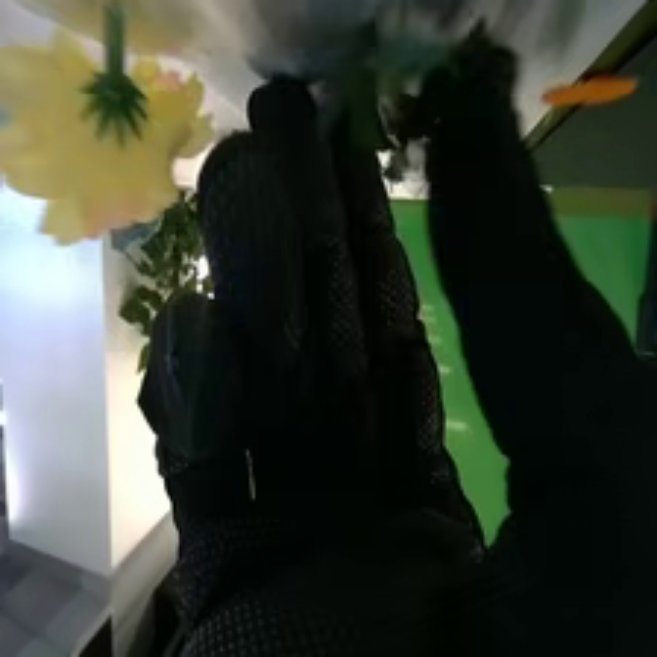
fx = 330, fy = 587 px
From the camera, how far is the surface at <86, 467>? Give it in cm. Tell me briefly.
Roughly 296 cm.

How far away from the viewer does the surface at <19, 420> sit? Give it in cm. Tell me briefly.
About 301 cm.

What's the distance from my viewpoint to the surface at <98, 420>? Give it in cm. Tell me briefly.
I'd say 290 cm.

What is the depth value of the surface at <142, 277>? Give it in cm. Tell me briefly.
I'd estimate 308 cm.

